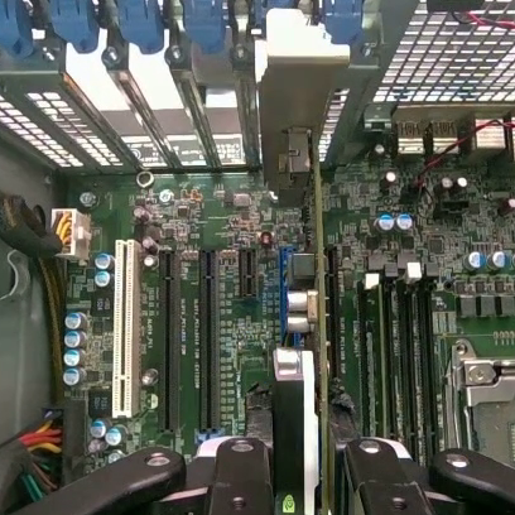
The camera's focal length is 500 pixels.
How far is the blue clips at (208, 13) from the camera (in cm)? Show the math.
Real size ≈ 1.6 cm
Opposite edges: (184, 16), (229, 12)
Apparent size = √((229 - 184)² + (16 - 12)²) = 45 px
Depth = focal length · real size / apparent size = 500 · 1.6 / 45 = 17.8 cm
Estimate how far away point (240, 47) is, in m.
0.181
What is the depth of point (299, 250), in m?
0.296
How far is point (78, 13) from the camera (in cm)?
16.8
